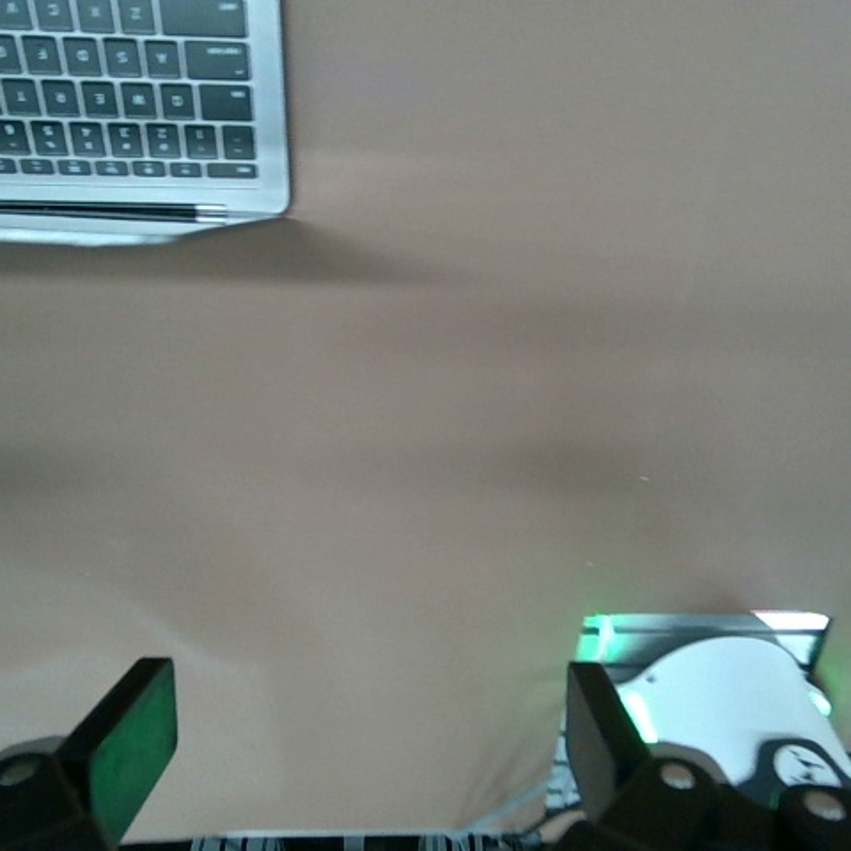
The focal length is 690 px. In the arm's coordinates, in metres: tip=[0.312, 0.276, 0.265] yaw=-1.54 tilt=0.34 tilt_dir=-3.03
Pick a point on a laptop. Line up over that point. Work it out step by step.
Laptop: pixel (77, 123)
Where the gripper would land: (385, 329)
Error right in the image ≈ -0.152 m
Error up in the image ≈ 0.116 m
Image right, in the arm's axes = (cos(yaw), sin(yaw)) = (cos(-1.54), sin(-1.54)) = (0.031, -1.000)
Image up, in the arm's axes = (-sin(yaw), cos(yaw)) = (1.000, 0.031)
Move = error right × image right + error up × image up = -0.152 × (0.031, -1.000) + 0.116 × (1.000, 0.031) = (0.111, 0.156) m
Goal = tip + move = (0.312, 0.276) + (0.111, 0.156) = (0.423, 0.432) m
Length of the move = √(0.111² + 0.156²) = 0.191 m
Lined up before moving (within 0.02 m)? 0.191 ≥ 0.02, so no
